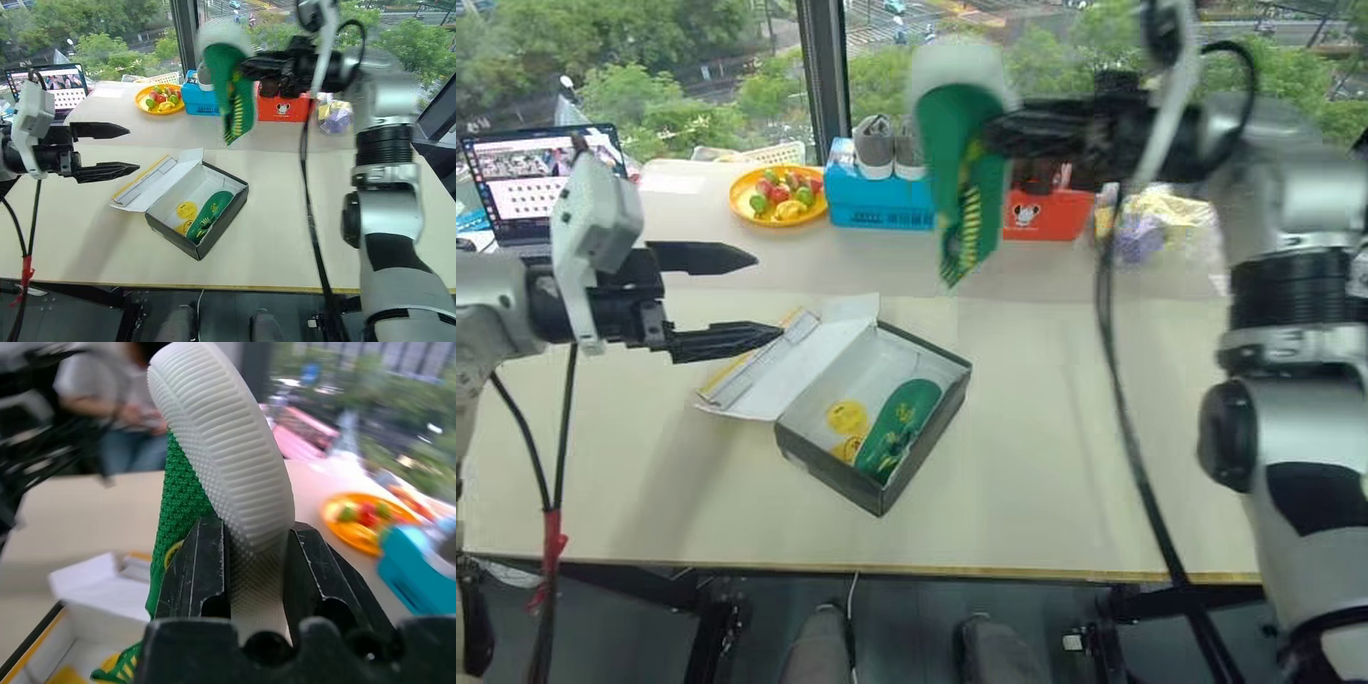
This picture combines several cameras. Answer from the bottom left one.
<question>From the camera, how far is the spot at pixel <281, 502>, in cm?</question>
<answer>8.1</answer>
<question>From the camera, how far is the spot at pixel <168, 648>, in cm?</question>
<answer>5.4</answer>
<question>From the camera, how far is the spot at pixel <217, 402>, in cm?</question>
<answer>7.7</answer>
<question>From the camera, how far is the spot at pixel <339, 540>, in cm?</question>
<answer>53.2</answer>
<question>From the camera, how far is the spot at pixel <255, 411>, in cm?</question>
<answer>7.8</answer>
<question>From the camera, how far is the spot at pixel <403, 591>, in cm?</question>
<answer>41.1</answer>
